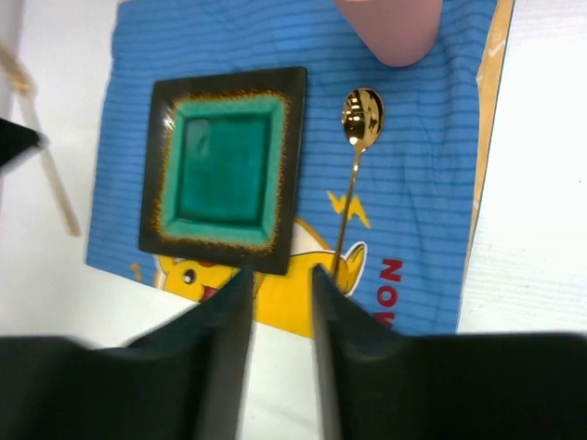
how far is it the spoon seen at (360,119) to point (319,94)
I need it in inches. approx 2.3 inches
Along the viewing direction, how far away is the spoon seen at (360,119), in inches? Close to 13.1 inches.
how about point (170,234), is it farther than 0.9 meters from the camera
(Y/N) N.
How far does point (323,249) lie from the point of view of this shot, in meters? Roughly 0.358 meters from the viewpoint.
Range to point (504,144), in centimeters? Roughly 29.6 centimeters.
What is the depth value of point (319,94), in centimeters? 36.5 centimeters.
